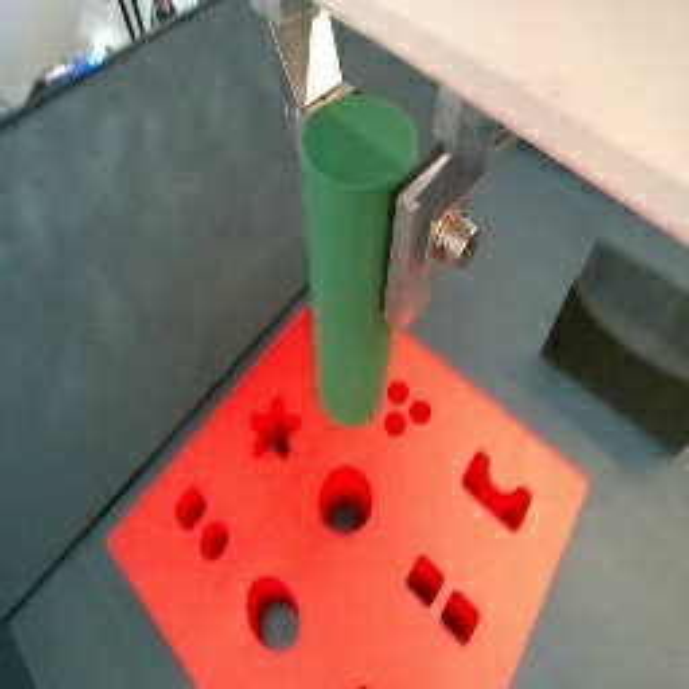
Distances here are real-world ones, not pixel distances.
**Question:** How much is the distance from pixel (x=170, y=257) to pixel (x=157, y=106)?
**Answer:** about 95 millimeters

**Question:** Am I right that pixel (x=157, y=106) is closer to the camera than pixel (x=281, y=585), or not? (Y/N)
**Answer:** N

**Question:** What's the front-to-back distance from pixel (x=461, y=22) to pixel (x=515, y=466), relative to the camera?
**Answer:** about 216 millimeters

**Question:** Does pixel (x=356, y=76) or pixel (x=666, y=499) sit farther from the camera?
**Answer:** pixel (x=356, y=76)

